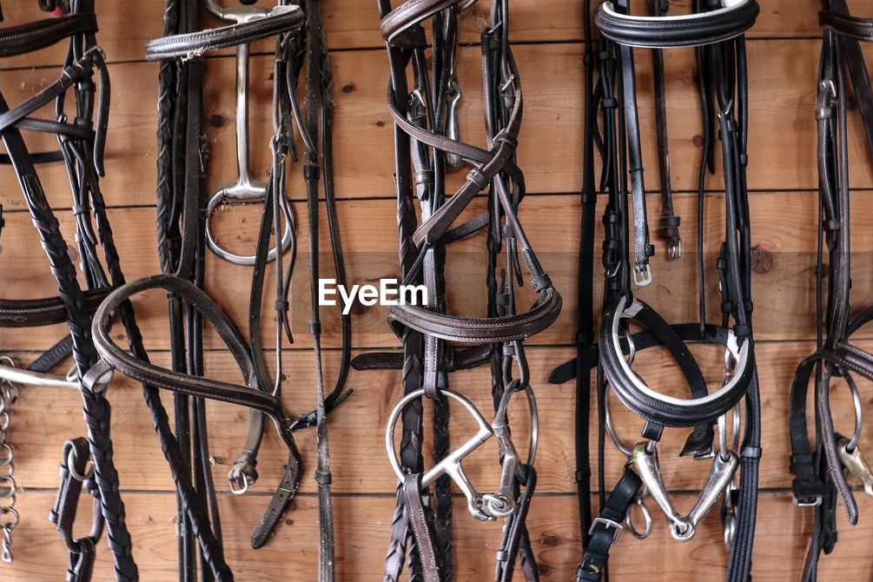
What's the depth of the metal chain in this frame?
(1) 2888 millimeters
(2) 1716 millimeters
(3) 606 millimeters
(4) 1020 millimeters
Answer: (3) 606 millimeters
